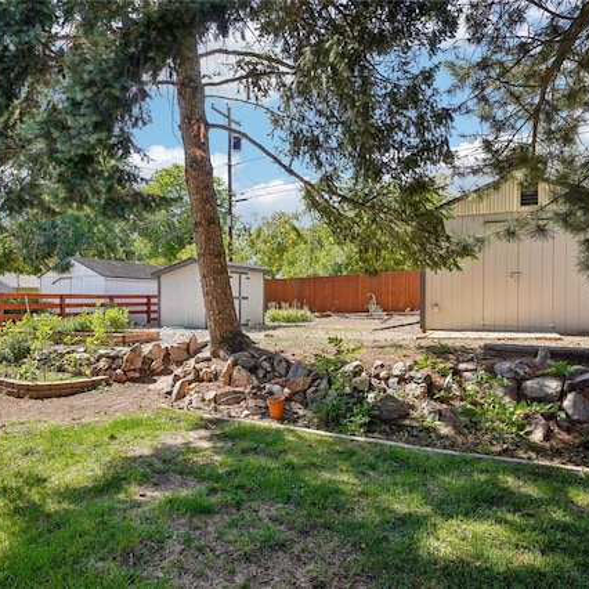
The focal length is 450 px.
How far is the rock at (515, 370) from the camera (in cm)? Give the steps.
Edge pixels: (493, 369), (532, 370)
True size ≈ 37.6 cm
Size in the image = √((532 - 493)² + (370 - 369)²) = 39 px
Distance = focal length × true size / size in the image = 450 × 37.6 / 39 = 433.8 cm
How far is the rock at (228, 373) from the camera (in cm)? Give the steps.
Edge pixels: (230, 357), (224, 385)
True size ≈ 34.6 cm
Size in the image = √((230 - 224)² + (385 - 357)²) = 29 px
Distance = focal length × true size / size in the image = 450 × 34.6 / 29 = 536.9 cm
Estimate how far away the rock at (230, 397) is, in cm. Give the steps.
Edge pixels: (214, 397), (245, 397)
True size ≈ 34.2 cm
Size in the image = 245 - 214 = 31 px
Distance = focal length × true size / size in the image = 450 × 34.2 / 31 = 496.5 cm
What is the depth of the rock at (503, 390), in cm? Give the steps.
Edge pixels: (492, 389), (518, 389)
True size ≈ 23.8 cm
Size in the image = 518 - 492 = 26 px
Distance = focal length × true size / size in the image = 450 × 23.8 / 26 = 411.9 cm
